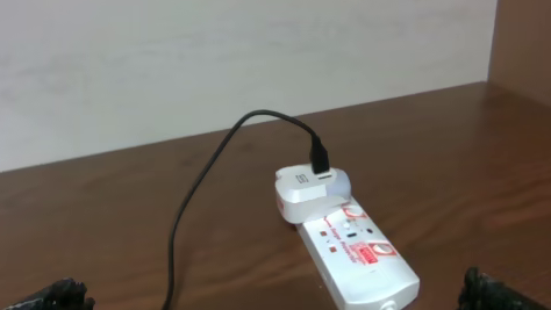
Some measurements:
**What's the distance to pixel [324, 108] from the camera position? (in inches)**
That's 25.7 in.

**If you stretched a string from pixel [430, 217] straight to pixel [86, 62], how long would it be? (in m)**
Estimated: 0.488 m.

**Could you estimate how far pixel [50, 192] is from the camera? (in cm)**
It's 49.0 cm away.

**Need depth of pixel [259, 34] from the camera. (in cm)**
Around 57.3 cm.

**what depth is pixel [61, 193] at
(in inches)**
The depth is 19.0 in.

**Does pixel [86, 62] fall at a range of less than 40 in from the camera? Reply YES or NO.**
YES

